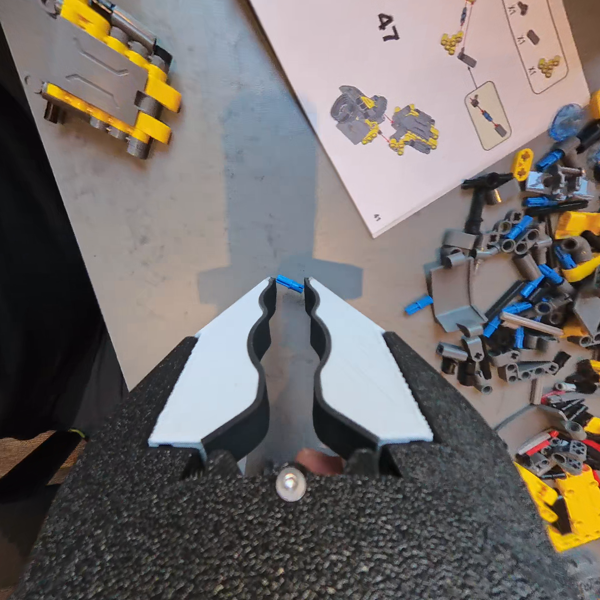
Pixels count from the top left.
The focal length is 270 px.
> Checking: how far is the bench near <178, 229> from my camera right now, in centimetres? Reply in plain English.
It's roughly 15.3 centimeters from the lens.
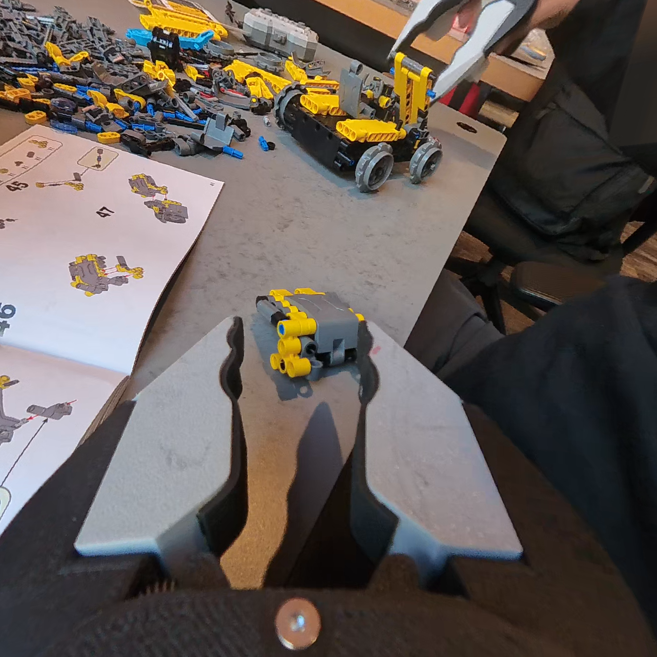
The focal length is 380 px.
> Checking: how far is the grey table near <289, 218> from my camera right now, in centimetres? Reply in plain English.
It's roughly 27.7 centimeters from the lens.
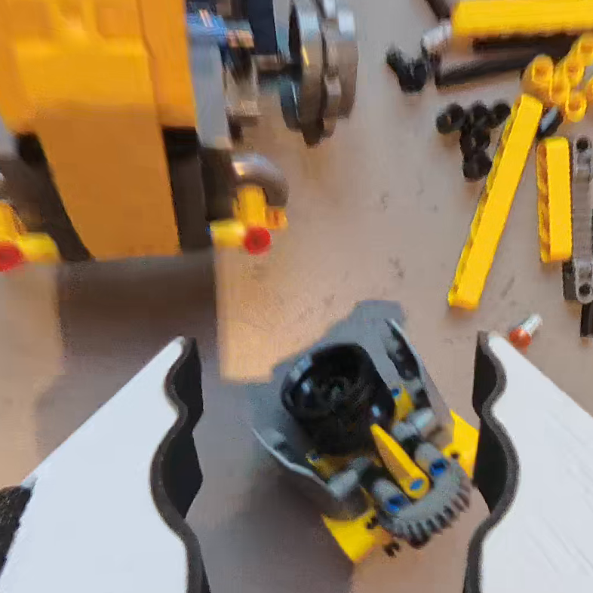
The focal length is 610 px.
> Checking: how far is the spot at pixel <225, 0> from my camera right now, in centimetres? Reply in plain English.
It's roughly 17.0 centimeters from the lens.
